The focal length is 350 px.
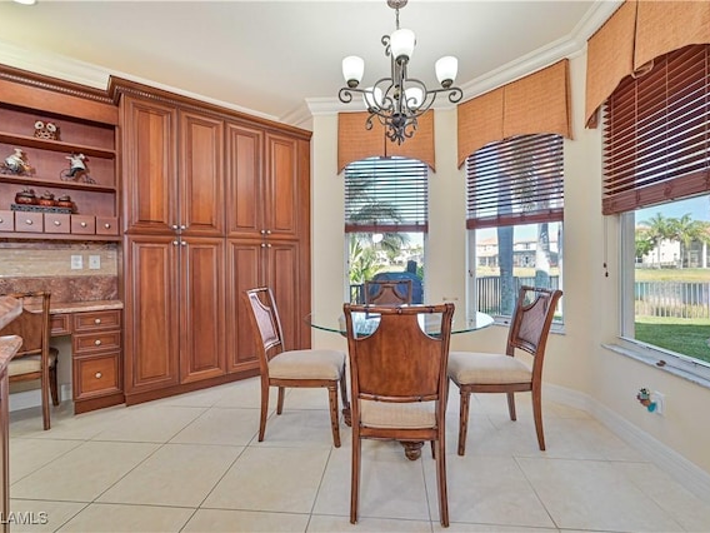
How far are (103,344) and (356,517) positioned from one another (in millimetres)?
2159

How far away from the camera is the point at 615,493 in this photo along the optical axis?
5.23 feet

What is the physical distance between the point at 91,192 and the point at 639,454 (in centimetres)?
416

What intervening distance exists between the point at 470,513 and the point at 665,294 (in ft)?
5.29

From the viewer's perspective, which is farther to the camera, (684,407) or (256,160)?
(256,160)

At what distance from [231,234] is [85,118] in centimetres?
133

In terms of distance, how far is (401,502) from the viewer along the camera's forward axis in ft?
5.13

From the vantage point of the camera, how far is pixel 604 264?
2.30 m

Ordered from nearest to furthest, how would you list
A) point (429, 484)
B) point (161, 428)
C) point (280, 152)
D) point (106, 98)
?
1. point (429, 484)
2. point (161, 428)
3. point (106, 98)
4. point (280, 152)

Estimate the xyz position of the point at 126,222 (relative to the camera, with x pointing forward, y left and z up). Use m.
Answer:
(2.59, 1.67, 0.33)

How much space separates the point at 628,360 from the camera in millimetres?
2062

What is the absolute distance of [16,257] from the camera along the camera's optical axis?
8.41ft

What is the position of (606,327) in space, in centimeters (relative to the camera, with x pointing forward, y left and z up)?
(229, -167, -40)

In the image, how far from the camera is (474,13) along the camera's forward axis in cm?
224

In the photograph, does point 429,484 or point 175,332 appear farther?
point 175,332

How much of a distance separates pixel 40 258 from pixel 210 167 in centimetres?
141

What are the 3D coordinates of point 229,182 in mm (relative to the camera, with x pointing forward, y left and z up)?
(3054, 1090, 734)

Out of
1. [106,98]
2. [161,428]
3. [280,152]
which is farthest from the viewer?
[280,152]

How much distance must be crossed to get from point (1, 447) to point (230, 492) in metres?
0.94

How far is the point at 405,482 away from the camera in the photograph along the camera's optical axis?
170 centimetres

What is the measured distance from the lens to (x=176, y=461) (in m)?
1.92

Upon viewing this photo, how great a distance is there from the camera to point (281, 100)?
3490mm

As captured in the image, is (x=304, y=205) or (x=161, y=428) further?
(x=304, y=205)
